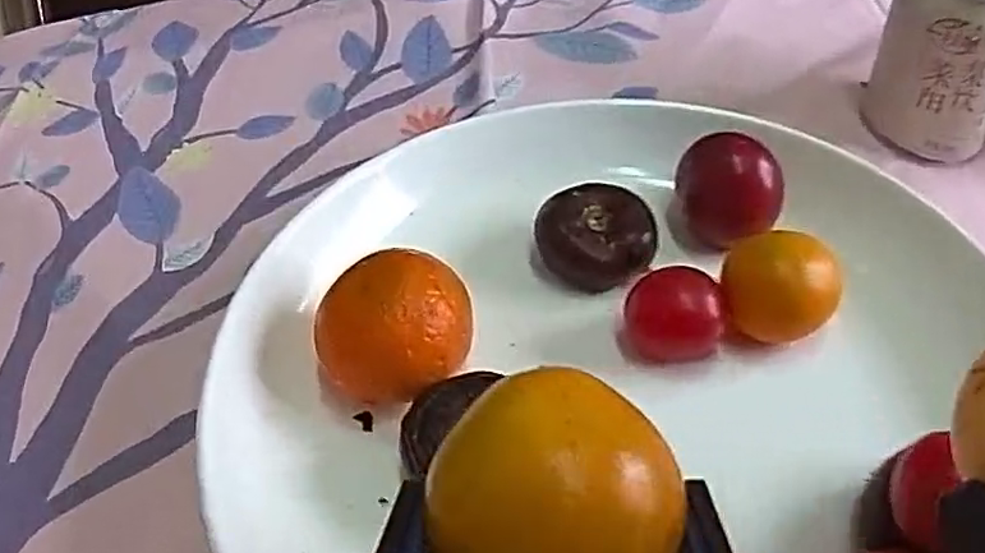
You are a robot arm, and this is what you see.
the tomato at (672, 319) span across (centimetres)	3.1
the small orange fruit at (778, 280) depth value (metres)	0.232
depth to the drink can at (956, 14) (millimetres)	286
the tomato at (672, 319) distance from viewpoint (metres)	0.232
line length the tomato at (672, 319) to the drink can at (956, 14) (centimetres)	19.5
